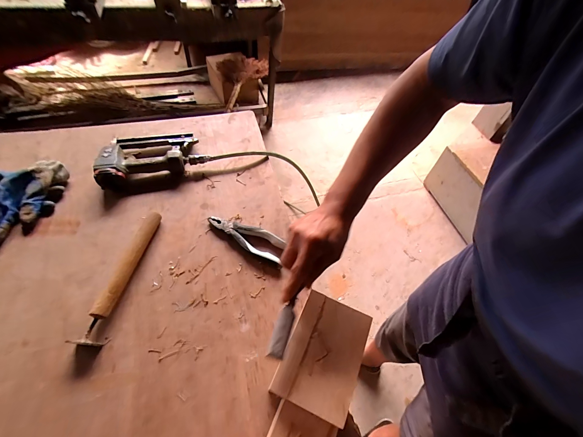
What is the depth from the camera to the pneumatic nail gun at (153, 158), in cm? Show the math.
Edges: (93, 166), (200, 157)
Real span across the view: about 27.4 cm
Span in pixels = sqrt((200 - 93)^2 + (166 - 157)^2) = 107 px
Focal length: about 270 px
Depth = focal length * real span / span in pixels = 270 * 27.4 / 107 = 69.1 cm
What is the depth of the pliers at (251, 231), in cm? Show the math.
Edges: (209, 217), (283, 249)
Real span across the view: about 17.6 cm
Span in pixels = sqrt((283 - 209)^2 + (249 - 217)^2) = 81 px
Depth = focal length * real span / span in pixels = 270 * 17.6 / 81 = 58.7 cm
